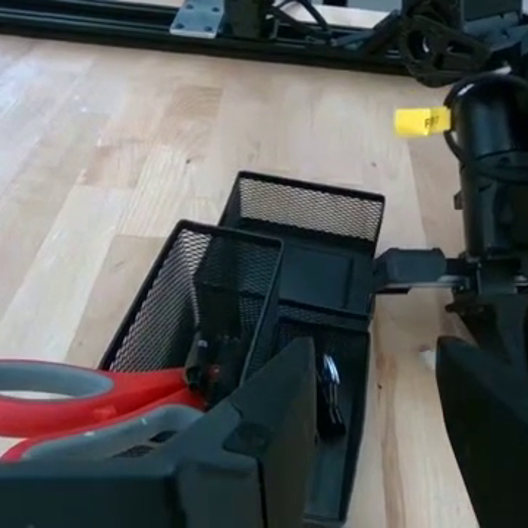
Find the gripper displacement, left-right and up-down in the camera view, that aligns it with the red-handled scissors. (in millimetres)
Answer:
Left by 79 millimetres, then down by 33 millimetres.
how far in front of the tool tip is the red-handled scissors, along the approach
(in millimetres)
Answer:
20 millimetres.
